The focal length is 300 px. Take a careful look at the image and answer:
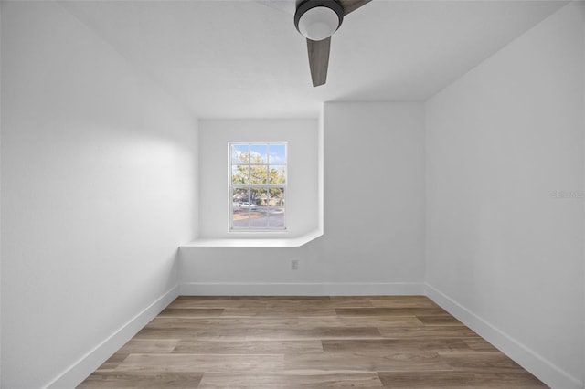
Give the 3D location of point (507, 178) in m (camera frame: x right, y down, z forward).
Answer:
(1.59, -0.12, 2.23)

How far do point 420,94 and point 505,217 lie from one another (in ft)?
5.43

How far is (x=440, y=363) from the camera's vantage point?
7.00 feet

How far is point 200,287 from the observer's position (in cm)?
362

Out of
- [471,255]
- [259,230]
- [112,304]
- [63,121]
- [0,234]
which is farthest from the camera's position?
[259,230]

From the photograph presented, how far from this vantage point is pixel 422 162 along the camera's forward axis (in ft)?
11.7

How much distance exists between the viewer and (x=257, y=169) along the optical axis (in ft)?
14.6

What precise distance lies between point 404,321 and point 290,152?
260cm

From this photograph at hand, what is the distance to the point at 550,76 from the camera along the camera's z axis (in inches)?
74.2

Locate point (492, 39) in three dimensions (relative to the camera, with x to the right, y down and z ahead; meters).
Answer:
(1.42, -1.10, 2.14)

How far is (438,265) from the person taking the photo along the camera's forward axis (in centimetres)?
328

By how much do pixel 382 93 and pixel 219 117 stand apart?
220 cm

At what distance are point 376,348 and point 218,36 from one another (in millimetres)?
2566

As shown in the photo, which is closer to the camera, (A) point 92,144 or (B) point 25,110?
(B) point 25,110

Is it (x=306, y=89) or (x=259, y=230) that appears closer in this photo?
(x=306, y=89)

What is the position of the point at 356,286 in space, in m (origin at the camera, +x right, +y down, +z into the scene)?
(0.76, 1.09, 3.57)

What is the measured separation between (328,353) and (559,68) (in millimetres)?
2418

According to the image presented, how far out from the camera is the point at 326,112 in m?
3.56

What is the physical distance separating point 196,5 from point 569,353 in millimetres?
2969

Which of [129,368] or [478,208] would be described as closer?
[129,368]

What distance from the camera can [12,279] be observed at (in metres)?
1.47

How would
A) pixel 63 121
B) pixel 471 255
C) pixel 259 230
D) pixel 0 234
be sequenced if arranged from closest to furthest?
pixel 0 234 → pixel 63 121 → pixel 471 255 → pixel 259 230

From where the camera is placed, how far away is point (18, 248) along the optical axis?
1.51 meters
